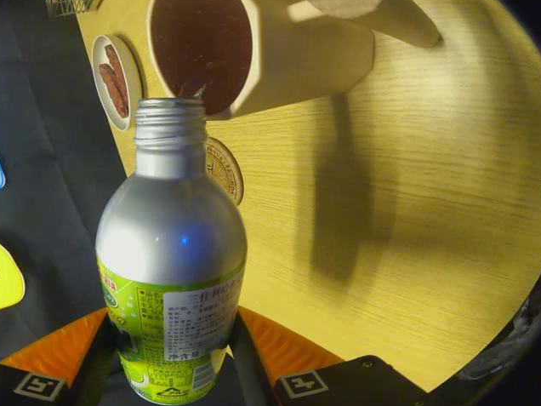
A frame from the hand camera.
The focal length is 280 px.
Input: what depth is the spot at (333, 244) at
I need it in centimeters. No need to be exact. Write numbers in words.
Output: twenty-four centimetres
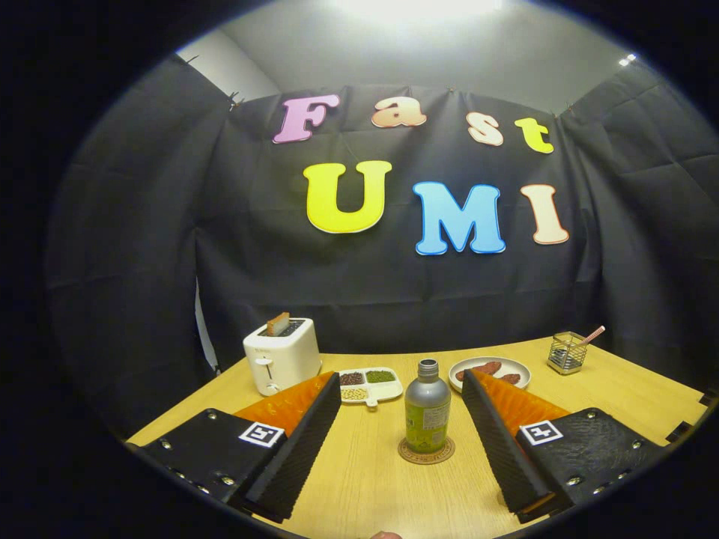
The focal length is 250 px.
Input: what depth is the bottle at (428, 406) at
I need it in centimeters. No need to be exact. Write numbers in words.
Output: twenty-three centimetres
